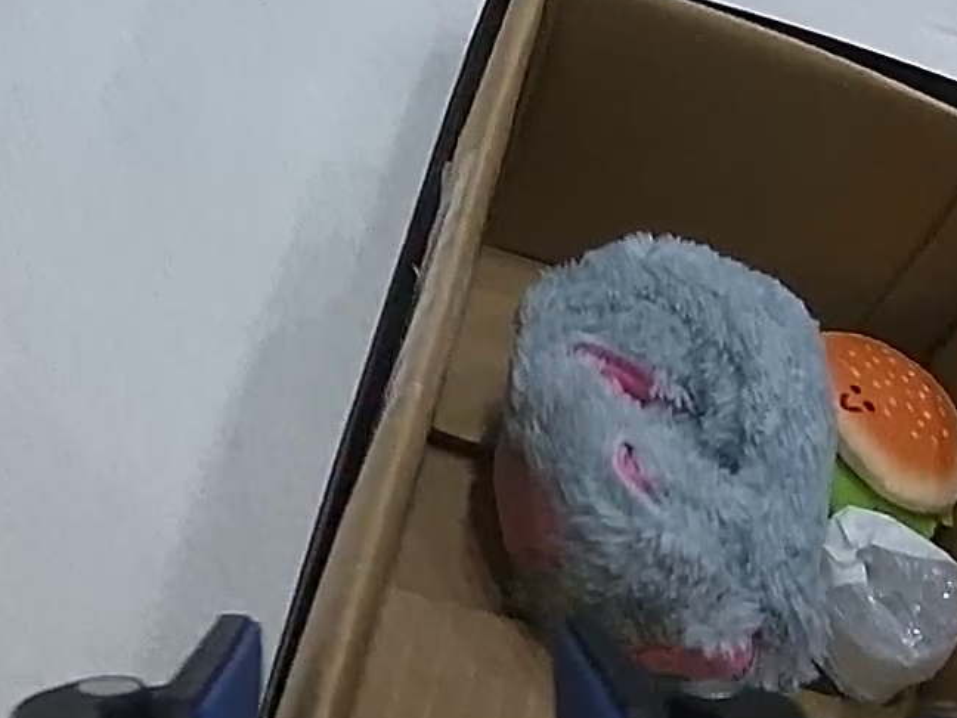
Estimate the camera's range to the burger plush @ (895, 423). about 240 millimetres
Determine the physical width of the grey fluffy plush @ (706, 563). about 61 millimetres
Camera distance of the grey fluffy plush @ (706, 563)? about 192 millimetres
